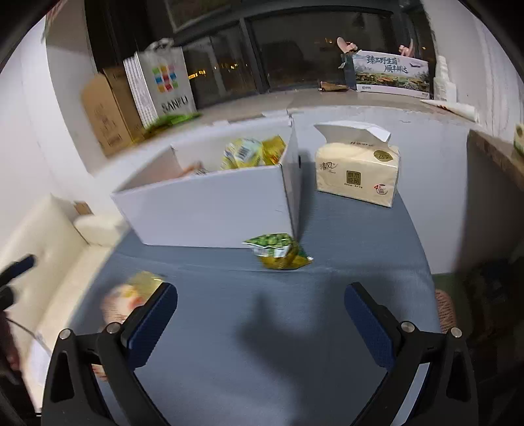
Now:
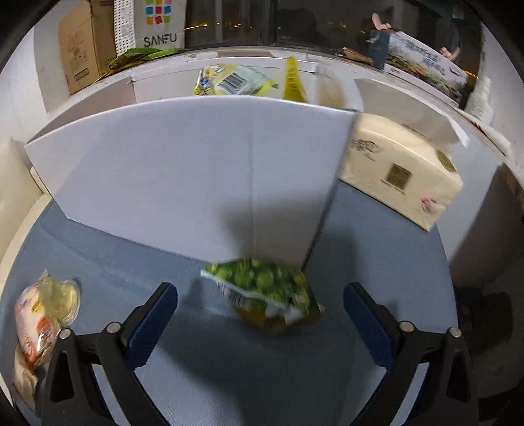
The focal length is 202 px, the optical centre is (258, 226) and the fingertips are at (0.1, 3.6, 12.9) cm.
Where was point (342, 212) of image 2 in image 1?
[323, 211]
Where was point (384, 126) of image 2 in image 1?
[336, 149]
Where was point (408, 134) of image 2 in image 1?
[353, 148]
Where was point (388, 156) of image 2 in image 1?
[342, 167]
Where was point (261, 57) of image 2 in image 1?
[257, 120]
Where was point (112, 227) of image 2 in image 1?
[185, 240]
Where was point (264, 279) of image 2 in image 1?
[271, 240]
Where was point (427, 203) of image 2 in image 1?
[379, 188]
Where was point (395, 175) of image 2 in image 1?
[351, 177]
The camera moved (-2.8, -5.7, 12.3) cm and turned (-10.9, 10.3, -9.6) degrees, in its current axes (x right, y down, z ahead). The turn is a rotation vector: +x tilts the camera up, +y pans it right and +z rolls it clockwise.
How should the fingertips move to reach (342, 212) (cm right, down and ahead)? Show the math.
Same point in image 1: (323, 211)
Lens distortion: small
Corrected for the turn = (323, 211) rotated by (10.9, -10.3, 9.6) degrees = (291, 181)
Disparity in x = 291 - 342 = -51 px
Pixels from centre = 291 - 258 = 33 px
Depth = (focal length · move right - pixels from centre · move ahead) / disparity = (202 · (-2.8) - 33 · 12.3) / (-51) = (-565.6 - 405.9) / (-51) = -971.5 / (-51) = 19.0 cm
Right of the camera ≈ 8.5 cm
Down from the camera ≈ -1.4 cm
From the fingertips = (right, down, depth) - fingertips = (8.5, -1.4, 19.0) - (0.1, 3.6, 12.9) = (8.4, -5.0, 6.1) cm
Would closing now pinch that exact spot? no
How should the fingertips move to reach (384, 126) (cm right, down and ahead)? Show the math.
Same point in image 1: (336, 149)
Lens distortion: too large to triangulate
Depth ≈ 15.0 cm
Right of the camera ≈ 12.3 cm
Down from the camera ≈ -9.7 cm
From the fingertips = (right, down, depth) - fingertips = (12.3, -9.7, 15.0) - (0.1, 3.6, 12.9) = (12.2, -13.3, 2.1) cm
Would closing now pinch that exact spot? no
